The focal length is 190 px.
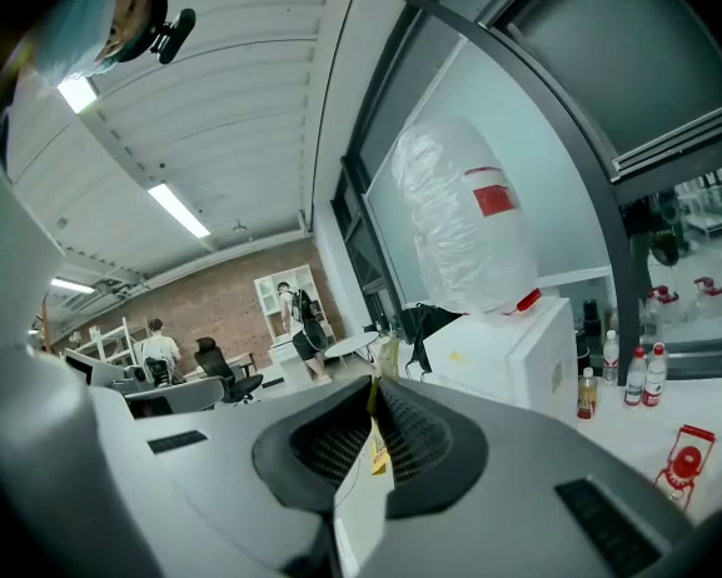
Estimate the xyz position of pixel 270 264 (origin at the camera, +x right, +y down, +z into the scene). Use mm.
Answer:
(-1879, -497, 3743)

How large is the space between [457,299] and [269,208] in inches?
142.38

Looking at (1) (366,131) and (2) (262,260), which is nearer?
(1) (366,131)

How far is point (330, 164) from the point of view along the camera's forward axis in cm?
217.8

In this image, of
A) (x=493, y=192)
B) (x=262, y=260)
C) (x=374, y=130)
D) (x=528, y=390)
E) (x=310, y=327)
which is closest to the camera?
(x=528, y=390)

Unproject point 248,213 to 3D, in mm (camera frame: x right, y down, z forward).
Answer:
(-2014, -1322, 2968)

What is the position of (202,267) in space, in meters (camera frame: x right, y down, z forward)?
(-3.264, -0.419, 3.263)

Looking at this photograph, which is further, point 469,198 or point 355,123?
point 355,123

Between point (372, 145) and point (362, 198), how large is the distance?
0.595m

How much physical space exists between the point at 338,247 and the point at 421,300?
176.3cm

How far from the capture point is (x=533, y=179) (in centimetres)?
55.6

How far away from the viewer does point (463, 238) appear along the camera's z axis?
0.342m

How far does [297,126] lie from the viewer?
170.2 centimetres

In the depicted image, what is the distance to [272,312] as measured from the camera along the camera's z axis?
11.673 feet

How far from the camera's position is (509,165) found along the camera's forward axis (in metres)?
0.628

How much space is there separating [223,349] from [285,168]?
3.546 meters

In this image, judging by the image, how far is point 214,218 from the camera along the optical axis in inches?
104.87

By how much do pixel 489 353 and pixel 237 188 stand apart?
10.645ft

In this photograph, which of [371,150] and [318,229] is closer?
[371,150]

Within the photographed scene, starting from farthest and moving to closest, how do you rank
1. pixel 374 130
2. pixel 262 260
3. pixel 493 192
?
pixel 262 260 → pixel 374 130 → pixel 493 192

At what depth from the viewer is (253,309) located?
3564mm

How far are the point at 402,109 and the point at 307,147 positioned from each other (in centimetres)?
135.3

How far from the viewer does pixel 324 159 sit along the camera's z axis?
6.750 feet
